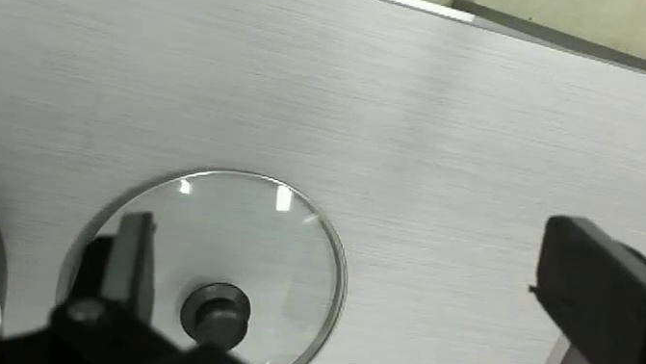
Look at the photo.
In this picture, how far from the camera is the point at x=378, y=181? Use mm. No need to be exact.
632 mm.
How much more depth does the point at x=528, y=224 have than the point at x=80, y=90? Use mm. No need to be exact.
186 mm.
Need depth of the point at x=38, y=217 from the camera. Use mm. No need to be exact.
546 mm.
Tell me if the point at x=54, y=268 is beyond 1000 mm from the camera.
No.
So how far away from us is the point at x=241, y=328 in this picture? Use mm. No need to be exact.
588 mm.
